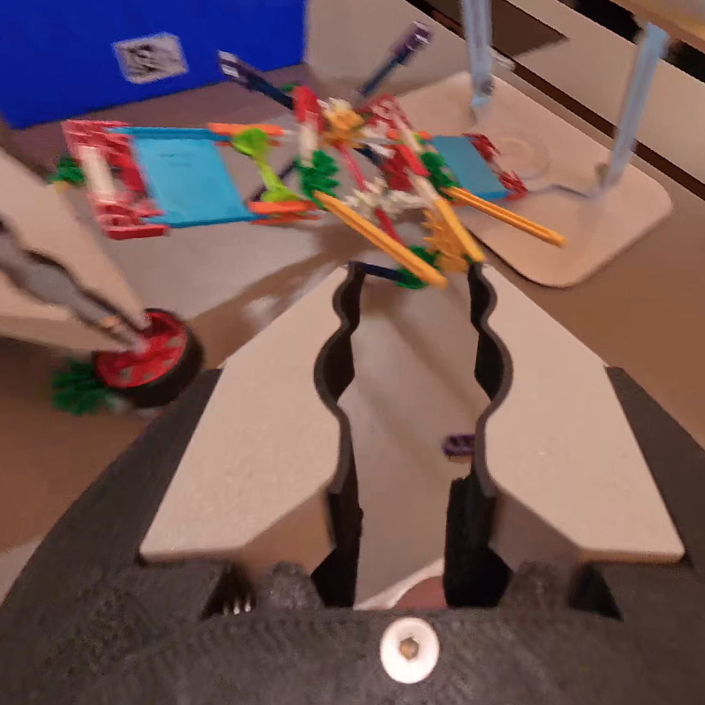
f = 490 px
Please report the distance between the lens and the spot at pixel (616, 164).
Roughly 0.306 metres.
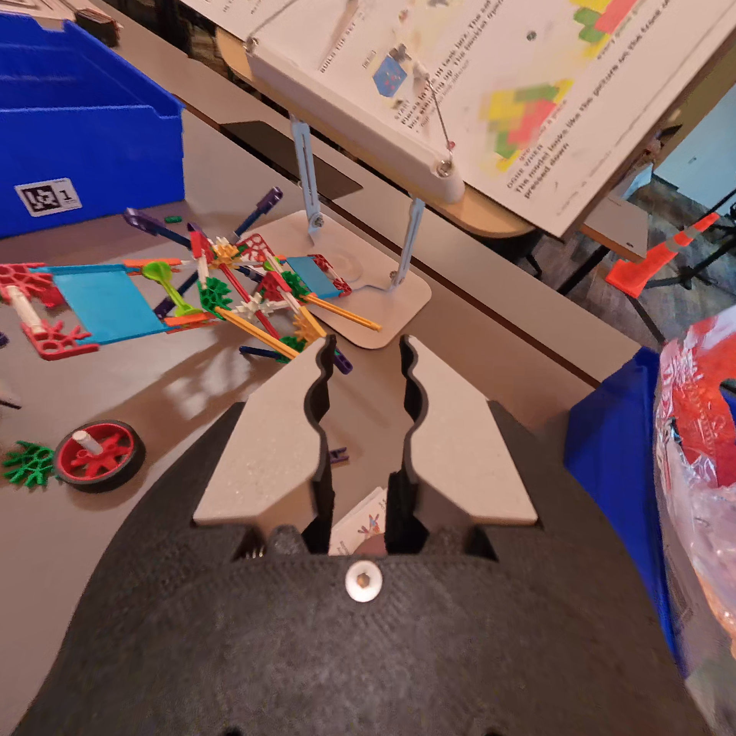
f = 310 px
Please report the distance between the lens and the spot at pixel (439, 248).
Roughly 0.503 metres.
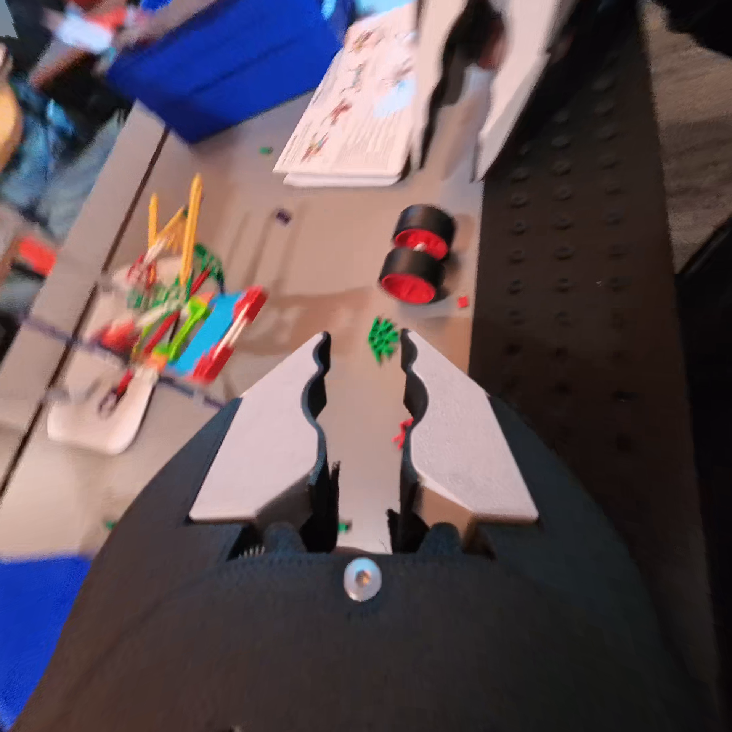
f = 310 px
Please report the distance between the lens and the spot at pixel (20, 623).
Roughly 0.177 metres.
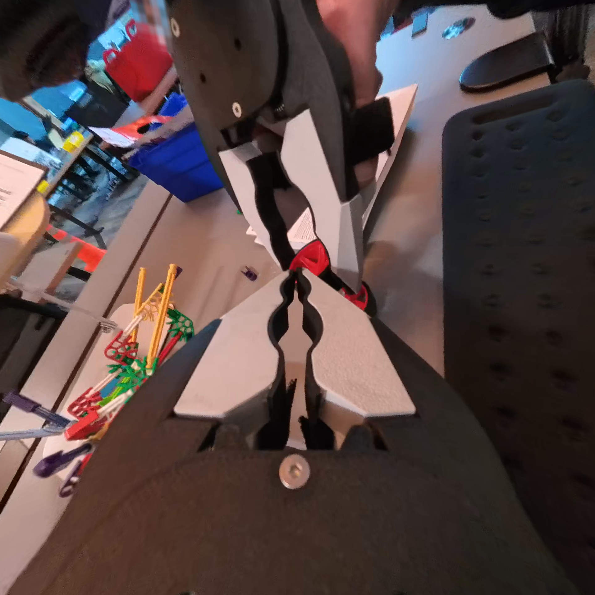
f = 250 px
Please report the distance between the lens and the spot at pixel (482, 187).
Roughly 0.186 metres.
